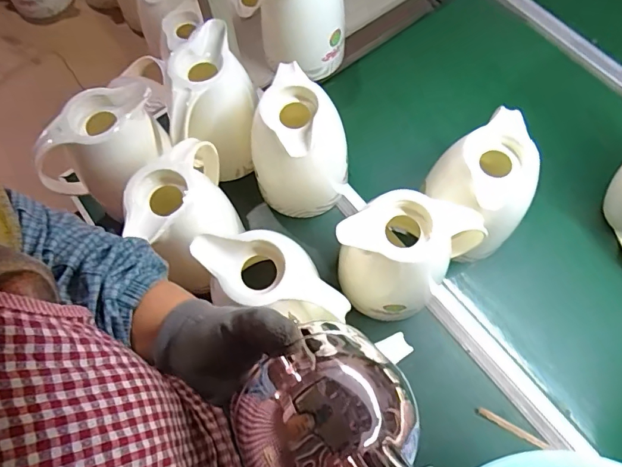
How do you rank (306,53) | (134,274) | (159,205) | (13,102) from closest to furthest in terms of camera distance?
1. (134,274)
2. (159,205)
3. (306,53)
4. (13,102)

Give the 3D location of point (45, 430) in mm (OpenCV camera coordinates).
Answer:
(-135, 100, 230)

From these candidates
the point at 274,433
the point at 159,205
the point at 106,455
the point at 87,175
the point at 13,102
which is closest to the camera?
the point at 106,455

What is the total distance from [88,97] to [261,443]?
1.640 feet

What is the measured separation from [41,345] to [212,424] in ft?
0.620

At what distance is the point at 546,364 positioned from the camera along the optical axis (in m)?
0.670

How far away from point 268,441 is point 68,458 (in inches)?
4.67

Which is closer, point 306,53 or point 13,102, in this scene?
point 306,53

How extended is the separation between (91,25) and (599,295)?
1300 mm

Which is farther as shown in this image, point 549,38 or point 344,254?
point 549,38

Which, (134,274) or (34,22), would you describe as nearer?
(134,274)

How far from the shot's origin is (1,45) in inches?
45.13

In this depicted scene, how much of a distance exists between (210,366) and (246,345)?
45 millimetres

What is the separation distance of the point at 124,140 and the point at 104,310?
1.003 feet

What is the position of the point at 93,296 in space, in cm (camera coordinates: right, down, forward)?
(-16.9, 4.9, 35.1)

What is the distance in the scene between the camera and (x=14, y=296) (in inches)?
10.20

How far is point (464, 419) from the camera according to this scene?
0.610 metres

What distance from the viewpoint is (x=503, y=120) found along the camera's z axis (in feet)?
1.886

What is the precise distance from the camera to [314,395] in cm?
29.9

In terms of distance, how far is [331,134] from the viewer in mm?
628

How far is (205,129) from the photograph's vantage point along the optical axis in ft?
2.121

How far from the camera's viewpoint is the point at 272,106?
0.597m

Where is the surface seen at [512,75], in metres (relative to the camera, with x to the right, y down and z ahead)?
(0.380, -0.298, 0.851)
